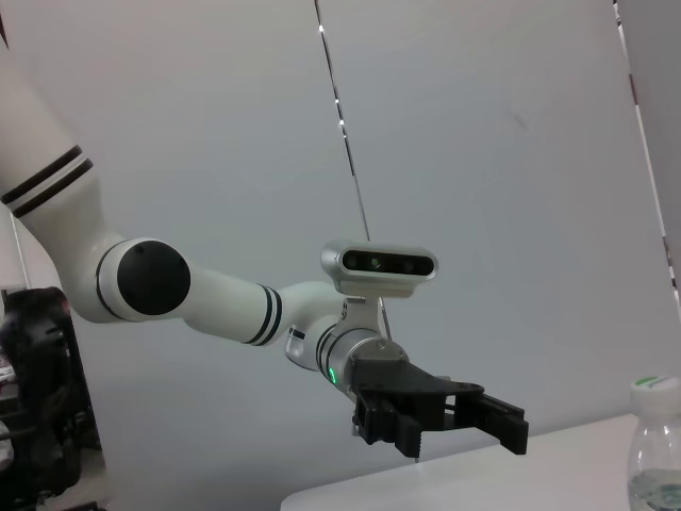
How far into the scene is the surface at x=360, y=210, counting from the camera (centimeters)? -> ~87.8 cm
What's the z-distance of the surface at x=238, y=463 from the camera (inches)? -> ~34.6 in
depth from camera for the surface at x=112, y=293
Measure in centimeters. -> ~50.6 cm
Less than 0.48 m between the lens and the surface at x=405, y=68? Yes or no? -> no
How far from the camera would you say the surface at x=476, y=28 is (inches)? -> ~34.4 in
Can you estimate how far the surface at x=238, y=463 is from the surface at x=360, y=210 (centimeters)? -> ~38.1 cm
